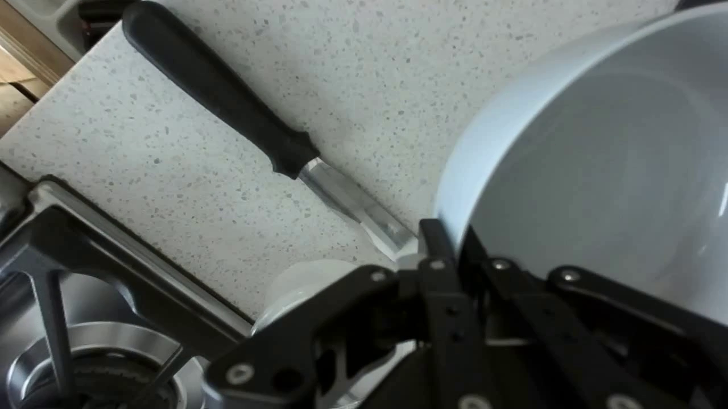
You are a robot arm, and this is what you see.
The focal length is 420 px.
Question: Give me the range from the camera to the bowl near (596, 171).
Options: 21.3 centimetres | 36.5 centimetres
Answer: 21.3 centimetres

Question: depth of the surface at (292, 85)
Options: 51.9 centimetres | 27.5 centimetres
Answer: 27.5 centimetres

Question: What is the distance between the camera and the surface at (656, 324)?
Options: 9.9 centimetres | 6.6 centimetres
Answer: 9.9 centimetres

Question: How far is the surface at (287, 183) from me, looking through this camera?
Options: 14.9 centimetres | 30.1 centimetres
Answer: 30.1 centimetres

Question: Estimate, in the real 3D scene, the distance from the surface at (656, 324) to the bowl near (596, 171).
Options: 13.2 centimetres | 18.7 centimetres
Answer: 13.2 centimetres

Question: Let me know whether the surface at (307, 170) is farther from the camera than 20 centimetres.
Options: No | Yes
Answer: Yes

